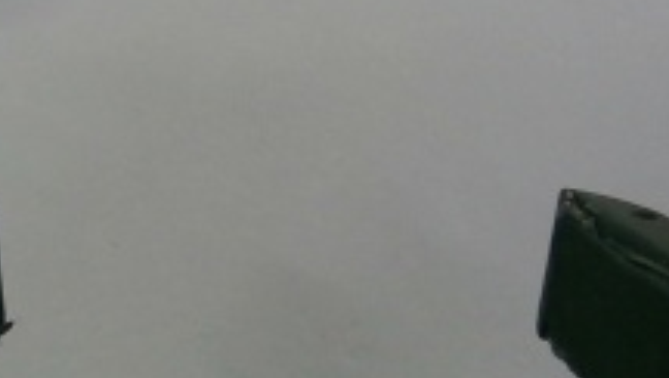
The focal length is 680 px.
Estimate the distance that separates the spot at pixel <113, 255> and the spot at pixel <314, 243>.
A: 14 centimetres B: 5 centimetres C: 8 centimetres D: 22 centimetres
B
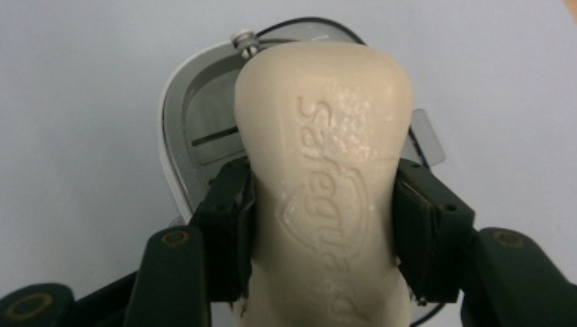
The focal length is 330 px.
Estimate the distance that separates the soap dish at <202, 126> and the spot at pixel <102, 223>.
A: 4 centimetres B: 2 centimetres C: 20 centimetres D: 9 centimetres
D
